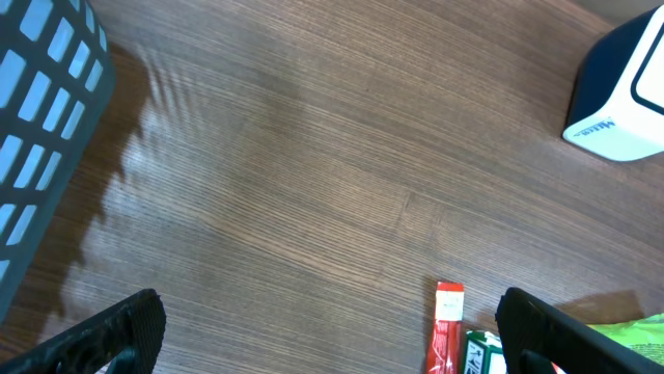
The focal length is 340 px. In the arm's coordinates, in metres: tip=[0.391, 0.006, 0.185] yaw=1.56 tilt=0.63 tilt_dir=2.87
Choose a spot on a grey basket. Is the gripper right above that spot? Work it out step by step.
Grey basket: pixel (56, 67)
Going straight down, the gripper lands at: (288, 261)
Gap right in the picture ≈ -0.140 m
Gap up in the picture ≈ 0.114 m
Picture right, in the arm's axes = (cos(yaw), sin(yaw)) = (cos(1.56), sin(1.56)) = (0.011, 1.000)
Picture up, in the arm's axes = (-sin(yaw), cos(yaw)) = (-1.000, 0.011)
Move = gap right × picture right + gap up × picture up = -0.140 × (0.011, 1.000) + 0.114 × (-1.000, 0.011) = (-0.116, -0.139) m
Goal = tip + move = (0.391, 0.006) + (-0.116, -0.139) = (0.275, -0.133) m
Length of the move = √((-0.116)² + (-0.139)²) = 0.181 m
Lined up (within 0.02 m)? 0.181 ≥ 0.02, so no
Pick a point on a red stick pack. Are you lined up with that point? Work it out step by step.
Red stick pack: pixel (446, 337)
Going straight down, the gripper lands at: (288, 261)
Gap right in the picture ≈ 0.141 m
Gap up in the picture ≈ -0.067 m
Picture right, in the arm's axes = (cos(yaw), sin(yaw)) = (cos(1.56), sin(1.56)) = (0.011, 1.000)
Picture up, in the arm's axes = (-sin(yaw), cos(yaw)) = (-1.000, 0.011)
Move = gap right × picture right + gap up × picture up = 0.141 × (0.011, 1.000) + (-0.067) × (-1.000, 0.011) = (0.069, 0.140) m
Goal = tip + move = (0.391, 0.006) + (0.069, 0.140) = (0.460, 0.146) m
Length of the move = √(0.069² + 0.140²) = 0.156 m
Lined up (within 0.02 m)? 0.156 ≥ 0.02, so no
